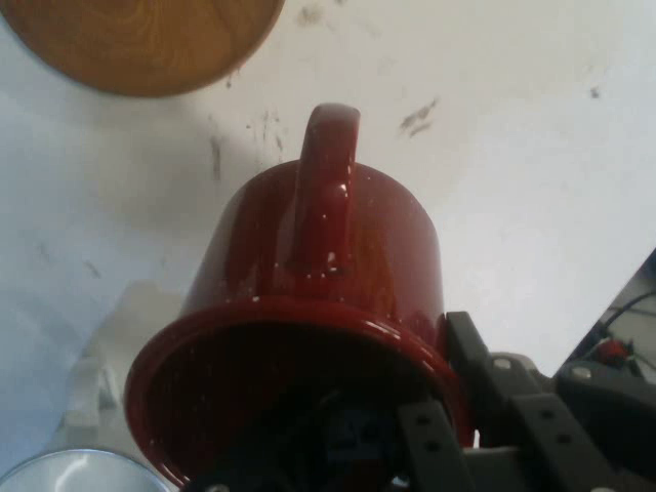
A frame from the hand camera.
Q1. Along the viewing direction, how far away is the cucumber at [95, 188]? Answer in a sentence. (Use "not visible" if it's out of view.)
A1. not visible

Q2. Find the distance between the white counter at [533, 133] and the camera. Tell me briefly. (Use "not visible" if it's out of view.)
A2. Somewhere near 0.352m.

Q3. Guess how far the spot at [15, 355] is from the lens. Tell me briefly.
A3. Roughly 0.320m.

